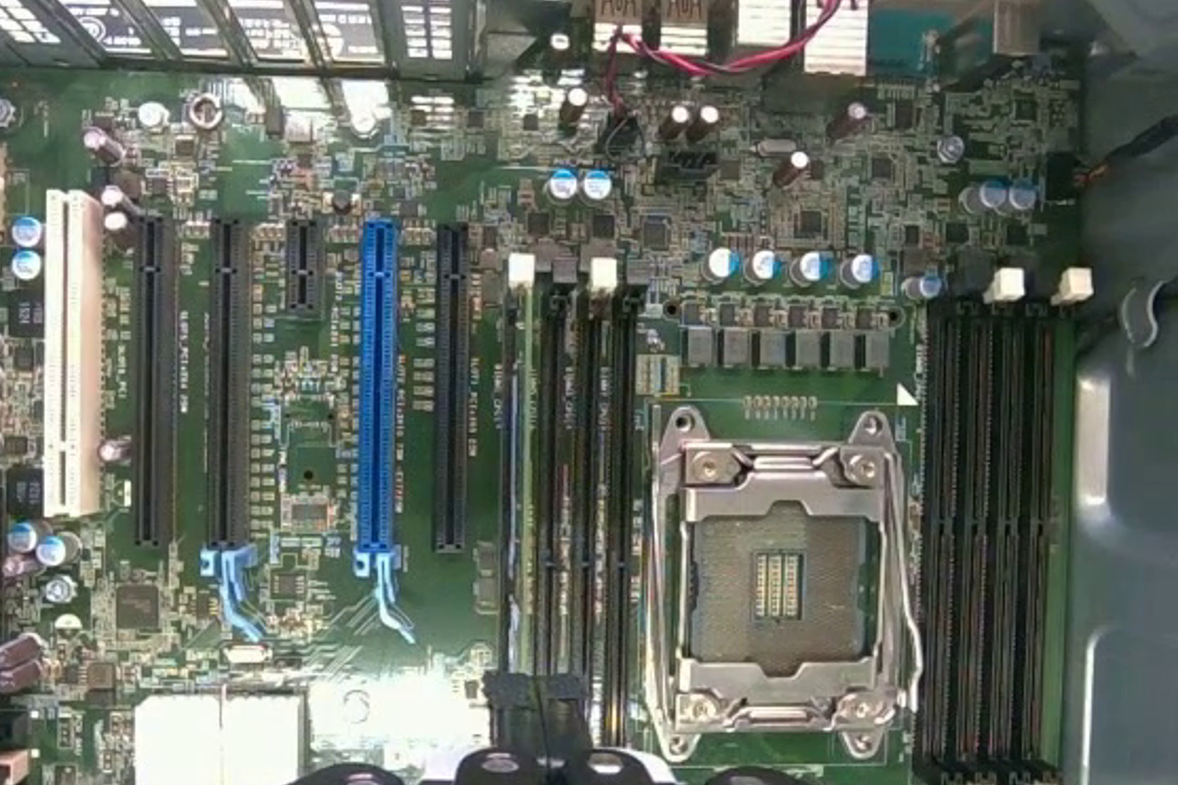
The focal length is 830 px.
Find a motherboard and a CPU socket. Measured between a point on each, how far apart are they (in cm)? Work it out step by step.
Motherboard: at (410, 397), depth ~ 23.8 cm
CPU socket: at (782, 621), depth ~ 24.2 cm
Offset in the image plane ~ 12.6 cm
Depth offset = 24.2 - 23.8 = 0.4 cm
Straight-line distance = sqrt(offset in the image plane**2 + depth offset**2) = sqrt(12.6**2 + 0.4**2) = 12.6 cm
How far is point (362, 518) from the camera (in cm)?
23.1
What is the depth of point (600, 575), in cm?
24.0
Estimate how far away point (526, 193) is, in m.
0.237
